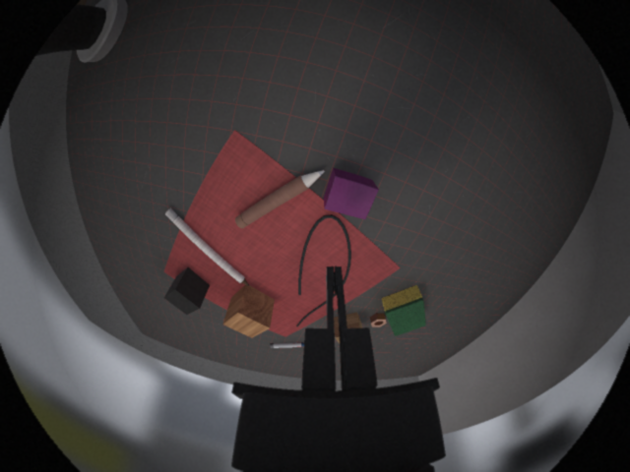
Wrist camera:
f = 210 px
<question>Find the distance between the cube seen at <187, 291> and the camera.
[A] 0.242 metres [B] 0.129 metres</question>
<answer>A</answer>
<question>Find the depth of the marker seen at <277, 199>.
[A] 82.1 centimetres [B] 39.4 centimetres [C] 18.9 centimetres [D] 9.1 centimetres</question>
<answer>C</answer>
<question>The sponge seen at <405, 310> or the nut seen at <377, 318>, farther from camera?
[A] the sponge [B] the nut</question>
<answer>B</answer>
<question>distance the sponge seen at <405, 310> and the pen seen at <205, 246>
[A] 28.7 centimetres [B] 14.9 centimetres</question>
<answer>A</answer>
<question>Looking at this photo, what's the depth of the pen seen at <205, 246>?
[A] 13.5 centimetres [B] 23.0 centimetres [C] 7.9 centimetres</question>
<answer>B</answer>
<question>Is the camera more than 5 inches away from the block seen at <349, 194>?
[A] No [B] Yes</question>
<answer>B</answer>
